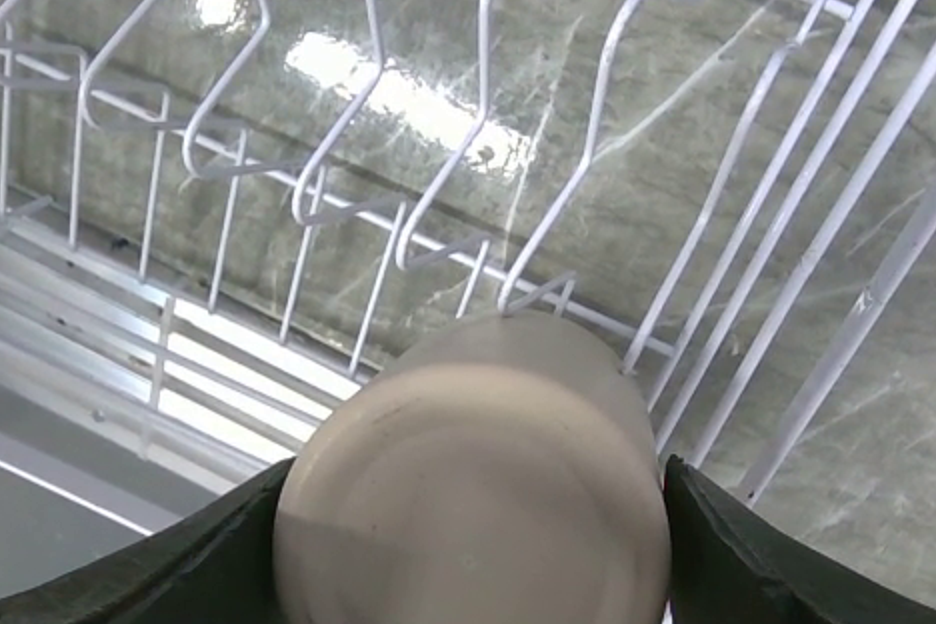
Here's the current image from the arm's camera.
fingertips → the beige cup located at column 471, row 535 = 3.3 cm.
